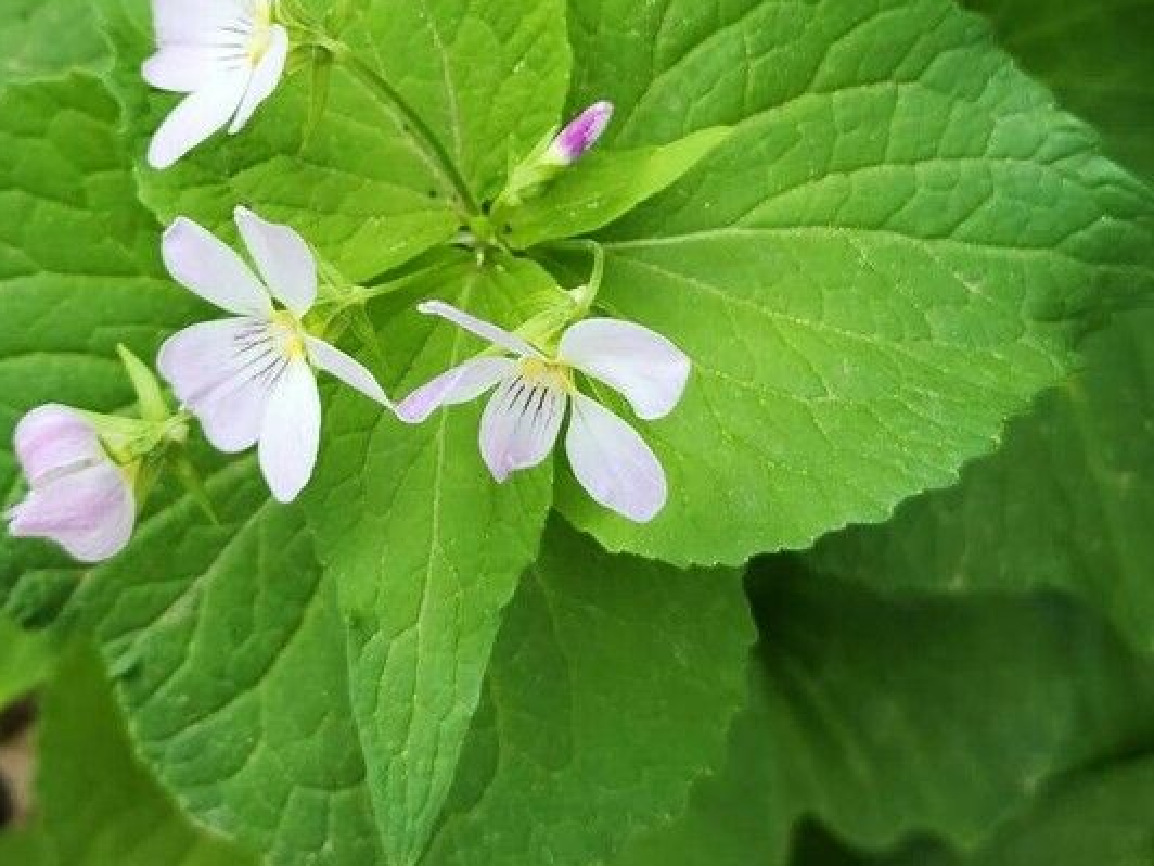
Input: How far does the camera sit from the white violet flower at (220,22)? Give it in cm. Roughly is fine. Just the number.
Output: 18
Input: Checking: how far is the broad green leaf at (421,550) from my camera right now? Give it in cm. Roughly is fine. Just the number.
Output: 18
